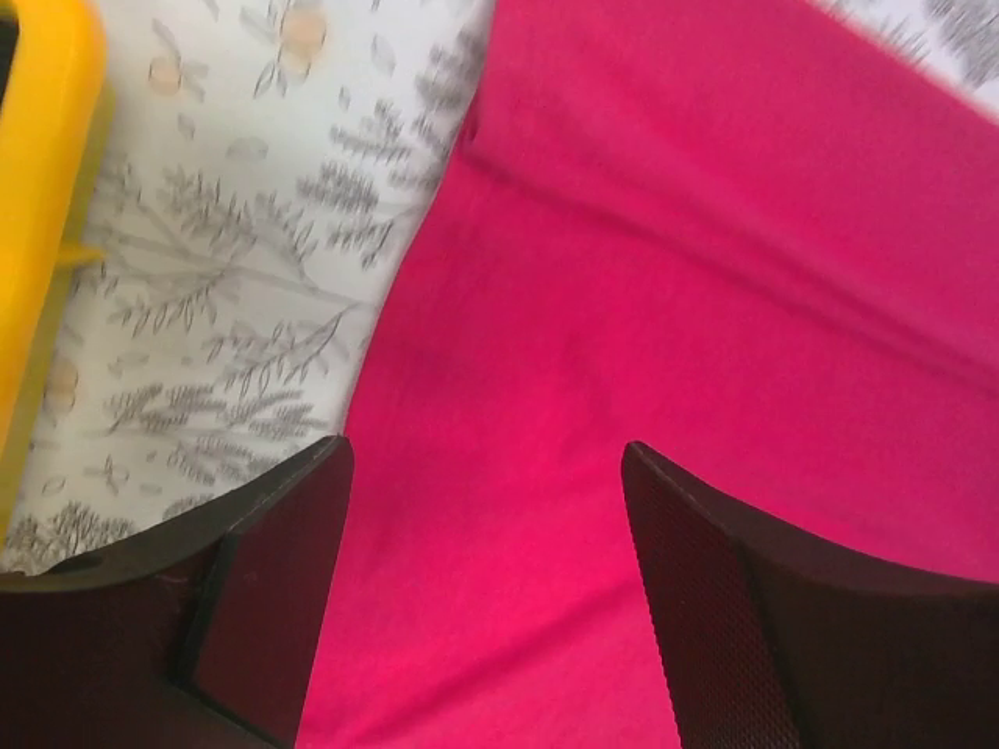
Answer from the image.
Q1. If someone blew on the yellow bin at column 53, row 50 from the side facing away from the middle of the photo, which way would it drift in the image, right or left?
A1. right

Q2. Suppose two grippers wait at opposite side edges of the image. Which one, left or right, has the longer reach to the yellow bin at column 53, row 50?
A2. right

Q3. If the camera swivels sideways, in which direction, right or left, is the red cloth at column 706, row 242 lost before it is ever centred?
A3. left

